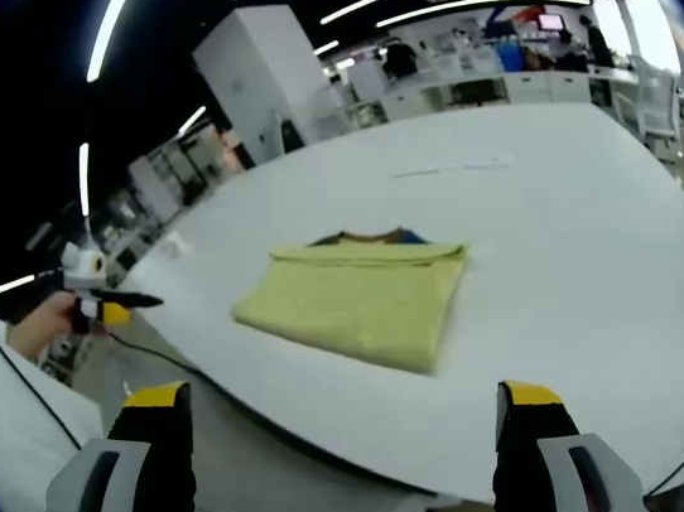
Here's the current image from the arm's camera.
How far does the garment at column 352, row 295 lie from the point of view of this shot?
362 mm.
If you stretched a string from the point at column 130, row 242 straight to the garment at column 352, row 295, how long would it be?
6151 mm.
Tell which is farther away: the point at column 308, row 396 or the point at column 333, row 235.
The point at column 333, row 235.
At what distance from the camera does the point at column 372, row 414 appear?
230 mm.
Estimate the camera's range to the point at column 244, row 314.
431 mm.
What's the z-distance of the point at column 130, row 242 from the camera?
4466 mm.
